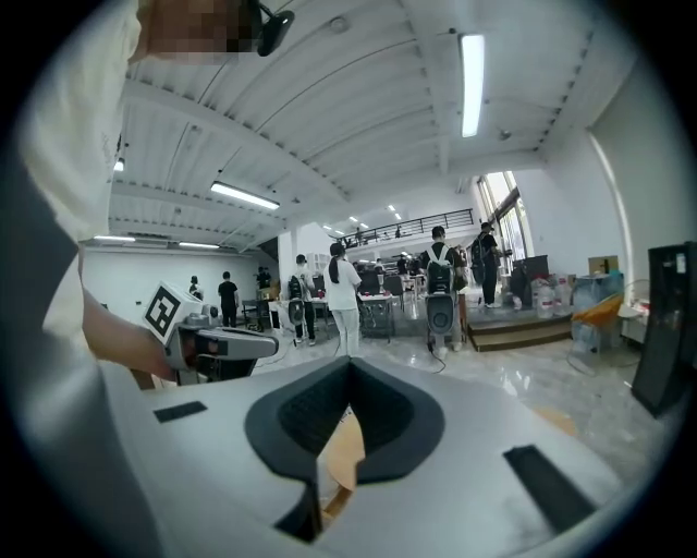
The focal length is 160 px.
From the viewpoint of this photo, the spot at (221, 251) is 4.570 metres away.
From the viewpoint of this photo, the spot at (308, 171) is 2.274 metres away.
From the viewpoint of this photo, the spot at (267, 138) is 1.590 metres away.
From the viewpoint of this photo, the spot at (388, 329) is 2.786 metres away.
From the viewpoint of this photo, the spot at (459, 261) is 1.835 metres away.
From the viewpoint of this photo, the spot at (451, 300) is 1.701 metres away.
